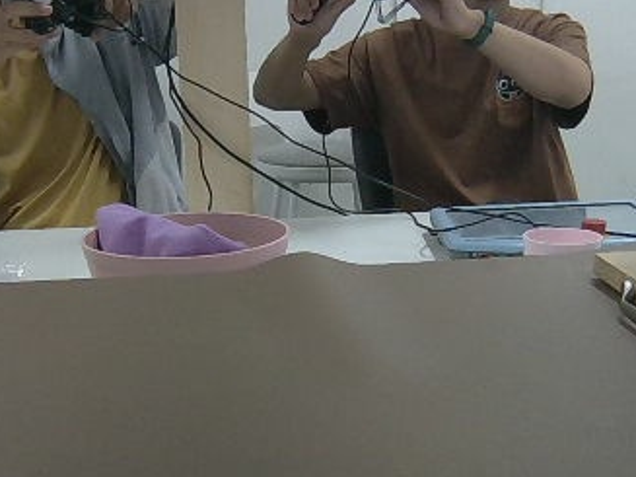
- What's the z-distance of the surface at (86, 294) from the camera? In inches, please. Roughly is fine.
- The depth is 26 in.
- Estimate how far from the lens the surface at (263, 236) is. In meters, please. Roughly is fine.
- 0.92 m or so.
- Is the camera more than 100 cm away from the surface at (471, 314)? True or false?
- false
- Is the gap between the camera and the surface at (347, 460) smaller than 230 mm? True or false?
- false
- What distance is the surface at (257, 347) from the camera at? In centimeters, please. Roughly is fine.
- I'd say 54 cm.
